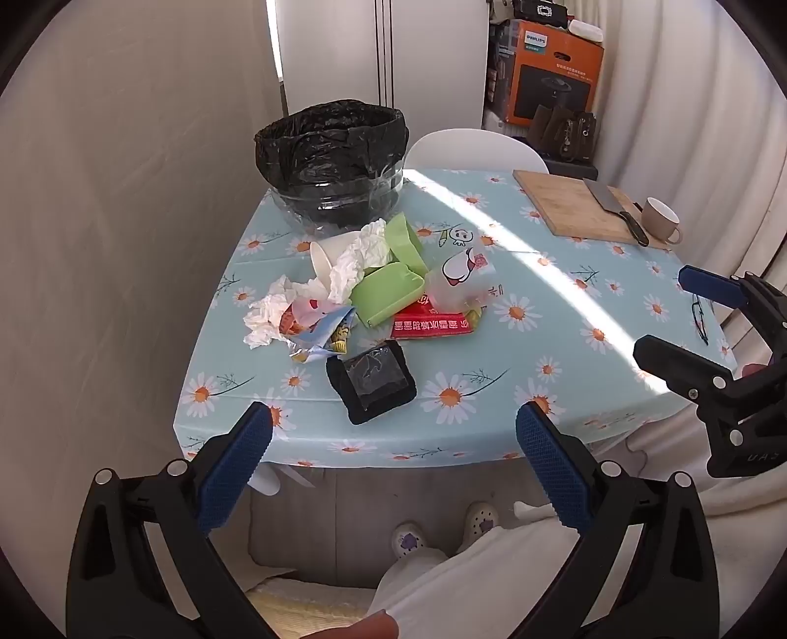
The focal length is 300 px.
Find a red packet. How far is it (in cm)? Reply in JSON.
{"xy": [431, 325], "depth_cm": 34.9}
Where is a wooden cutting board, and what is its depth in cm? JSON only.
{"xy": [571, 207], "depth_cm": 53.9}
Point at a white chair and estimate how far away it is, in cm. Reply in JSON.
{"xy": [472, 148], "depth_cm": 68.7}
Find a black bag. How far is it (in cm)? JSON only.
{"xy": [332, 162], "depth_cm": 34.7}
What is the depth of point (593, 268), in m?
0.447
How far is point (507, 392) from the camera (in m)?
0.320
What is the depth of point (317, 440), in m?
0.295
